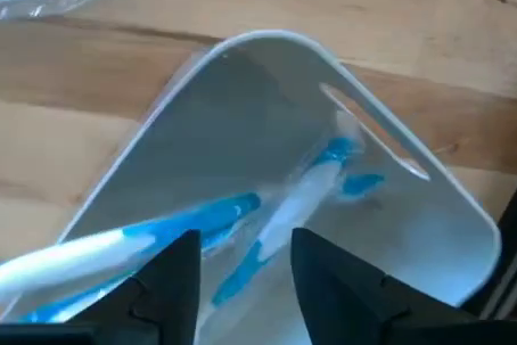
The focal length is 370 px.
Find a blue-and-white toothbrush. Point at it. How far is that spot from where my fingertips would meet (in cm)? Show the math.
Where the fingertips would meet: at (252, 241), depth: about 10.9 cm
Blue-and-white toothbrush: at (101, 252), depth: about 14.1 cm
Forward = object depth - fingertip depth = 14.1 - 10.9 = 3.2 cm
Right of the fingertips: about -5.5 cm
Down from the fingertips: about 1.0 cm
Total distance = sqrt(forward^2 + right^2 + down^2) = sqrt(3.2^2 + (-5.5)^2 + 1.0^2) = 6.4 cm
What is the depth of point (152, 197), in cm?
19.8
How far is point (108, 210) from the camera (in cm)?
19.6
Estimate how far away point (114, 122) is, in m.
0.180
